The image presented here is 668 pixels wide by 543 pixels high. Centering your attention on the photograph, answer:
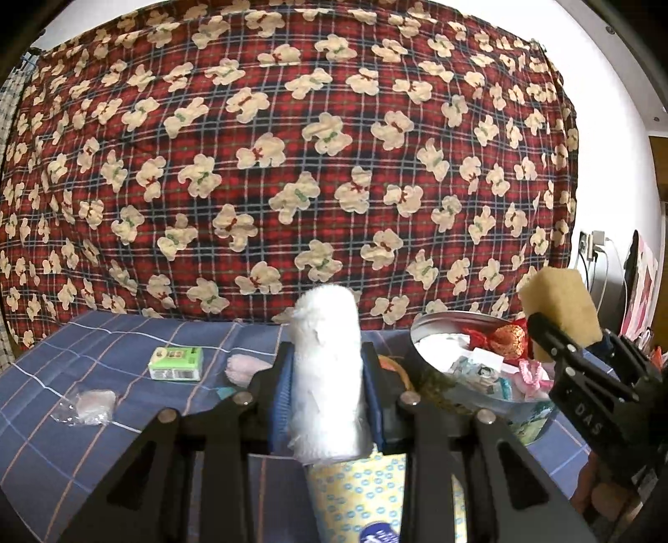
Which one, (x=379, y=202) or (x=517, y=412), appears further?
(x=379, y=202)

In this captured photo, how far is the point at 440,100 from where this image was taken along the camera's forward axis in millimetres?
344

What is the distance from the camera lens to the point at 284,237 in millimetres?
397

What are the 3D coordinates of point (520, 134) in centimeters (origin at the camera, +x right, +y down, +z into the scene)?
(47.1, -36.8, 40.1)

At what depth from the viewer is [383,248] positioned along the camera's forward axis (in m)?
0.431

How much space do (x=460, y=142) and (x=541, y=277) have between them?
0.391 metres

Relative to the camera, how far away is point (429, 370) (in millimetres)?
240

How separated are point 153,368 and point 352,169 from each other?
1.316ft

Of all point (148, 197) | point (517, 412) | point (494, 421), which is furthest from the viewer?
point (148, 197)

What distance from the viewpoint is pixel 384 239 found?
426 mm

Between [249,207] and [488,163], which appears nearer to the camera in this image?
[249,207]

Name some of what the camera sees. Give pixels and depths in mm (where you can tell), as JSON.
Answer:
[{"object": "green tissue pack", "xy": [176, 364], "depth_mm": 264}, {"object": "upright white fluffy roll", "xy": [326, 368], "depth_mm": 96}, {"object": "blue checked worktop", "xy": [84, 439]}]

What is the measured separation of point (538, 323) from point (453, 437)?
12.8cm

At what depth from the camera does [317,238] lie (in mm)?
407

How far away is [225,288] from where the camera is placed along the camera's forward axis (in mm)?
411

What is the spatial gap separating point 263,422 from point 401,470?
118 mm

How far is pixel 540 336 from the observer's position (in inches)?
4.99

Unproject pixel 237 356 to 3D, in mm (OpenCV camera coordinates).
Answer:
(-96, 75, 256)
